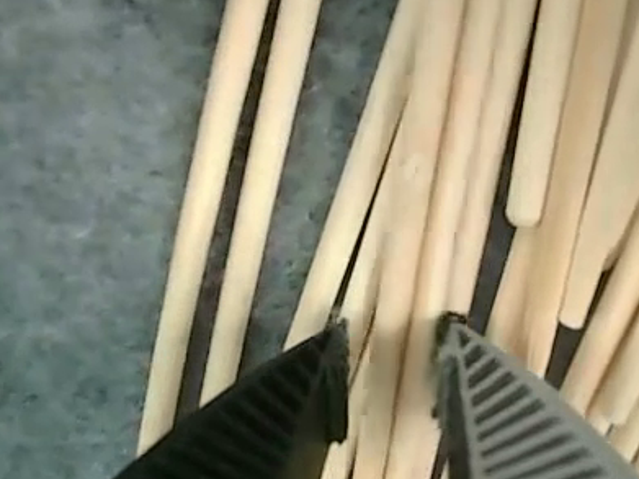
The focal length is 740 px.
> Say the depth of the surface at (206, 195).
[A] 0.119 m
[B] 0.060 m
A
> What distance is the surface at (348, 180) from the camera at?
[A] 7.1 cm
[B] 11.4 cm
B
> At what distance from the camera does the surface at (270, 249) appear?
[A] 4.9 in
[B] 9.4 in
A
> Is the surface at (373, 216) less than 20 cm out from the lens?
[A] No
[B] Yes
B
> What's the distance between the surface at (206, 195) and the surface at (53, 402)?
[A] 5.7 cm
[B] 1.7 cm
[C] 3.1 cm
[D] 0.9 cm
A
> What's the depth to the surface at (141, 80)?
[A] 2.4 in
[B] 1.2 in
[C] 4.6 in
C
